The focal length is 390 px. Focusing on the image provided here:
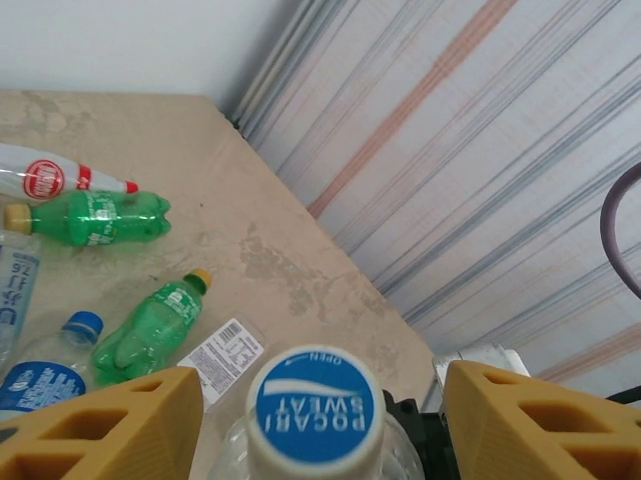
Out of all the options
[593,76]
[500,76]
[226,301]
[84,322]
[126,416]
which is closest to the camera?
[126,416]

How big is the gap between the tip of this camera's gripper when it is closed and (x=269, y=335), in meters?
0.438

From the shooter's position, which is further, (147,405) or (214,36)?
(214,36)

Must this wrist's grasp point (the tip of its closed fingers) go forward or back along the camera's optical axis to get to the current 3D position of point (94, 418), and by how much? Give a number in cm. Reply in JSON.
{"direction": "back", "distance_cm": 2.2}

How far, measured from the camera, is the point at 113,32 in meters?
0.561

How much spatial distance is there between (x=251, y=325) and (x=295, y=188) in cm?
40.6

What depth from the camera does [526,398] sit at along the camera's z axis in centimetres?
7.0

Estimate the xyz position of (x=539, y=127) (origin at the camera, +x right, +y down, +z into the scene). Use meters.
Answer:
(0.346, -0.171, 0.601)

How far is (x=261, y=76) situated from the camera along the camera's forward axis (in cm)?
80.0

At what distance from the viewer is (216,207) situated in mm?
611

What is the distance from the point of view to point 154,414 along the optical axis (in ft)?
0.229

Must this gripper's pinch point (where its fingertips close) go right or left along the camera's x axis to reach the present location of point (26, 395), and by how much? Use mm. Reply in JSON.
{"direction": "left", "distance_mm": 203}

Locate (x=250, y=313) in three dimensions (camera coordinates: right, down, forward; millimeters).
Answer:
(-87, 102, 521)

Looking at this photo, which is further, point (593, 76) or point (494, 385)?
point (593, 76)

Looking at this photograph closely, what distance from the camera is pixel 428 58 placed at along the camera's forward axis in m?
0.652

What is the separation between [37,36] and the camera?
1.626ft

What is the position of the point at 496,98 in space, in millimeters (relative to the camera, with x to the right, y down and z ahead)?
(288, -223, 620)

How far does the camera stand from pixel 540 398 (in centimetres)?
7.0

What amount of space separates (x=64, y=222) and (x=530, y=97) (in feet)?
2.138

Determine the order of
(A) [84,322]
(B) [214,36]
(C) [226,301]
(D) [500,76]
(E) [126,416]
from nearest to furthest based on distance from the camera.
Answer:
(E) [126,416] < (A) [84,322] < (C) [226,301] < (D) [500,76] < (B) [214,36]

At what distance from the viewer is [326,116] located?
0.769m

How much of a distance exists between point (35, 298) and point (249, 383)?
236 millimetres

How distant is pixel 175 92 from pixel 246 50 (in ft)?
0.560

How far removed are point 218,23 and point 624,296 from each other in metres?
0.810

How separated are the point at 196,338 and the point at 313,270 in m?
0.256

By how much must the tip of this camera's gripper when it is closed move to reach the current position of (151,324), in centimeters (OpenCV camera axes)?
(-15.4, 4.7, 26.8)

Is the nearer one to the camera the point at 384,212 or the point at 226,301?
the point at 226,301
